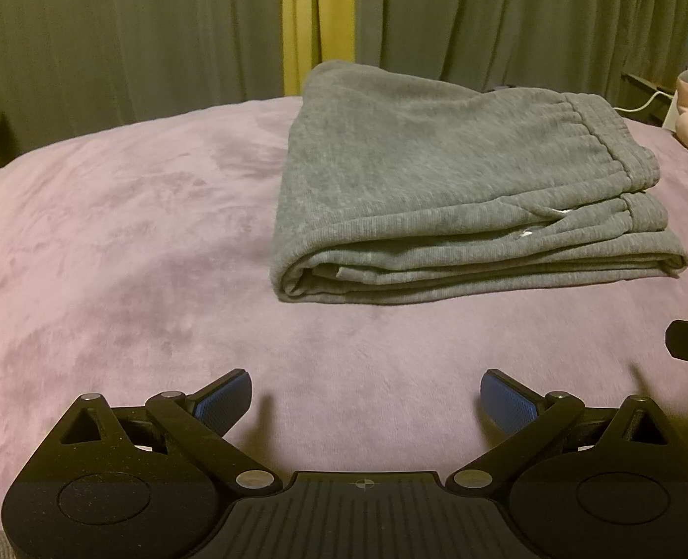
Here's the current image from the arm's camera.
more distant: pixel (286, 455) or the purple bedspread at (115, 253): The purple bedspread at (115, 253).
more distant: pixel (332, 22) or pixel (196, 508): Pixel (332, 22).
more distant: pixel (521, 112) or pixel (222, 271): Pixel (521, 112).
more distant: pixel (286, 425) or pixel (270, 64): Pixel (270, 64).
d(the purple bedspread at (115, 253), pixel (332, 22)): 44.5 inches.
